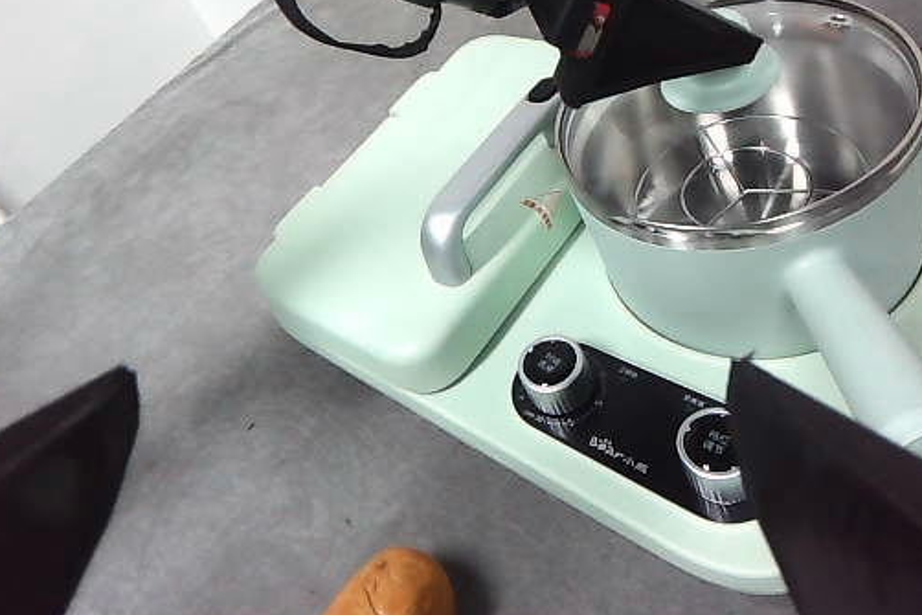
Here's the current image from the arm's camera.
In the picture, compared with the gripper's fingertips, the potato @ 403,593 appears lower.
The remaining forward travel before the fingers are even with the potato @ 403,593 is 183 mm.
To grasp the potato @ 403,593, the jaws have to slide left.
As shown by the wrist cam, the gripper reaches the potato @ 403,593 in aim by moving down.
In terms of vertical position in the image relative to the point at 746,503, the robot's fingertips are further up.
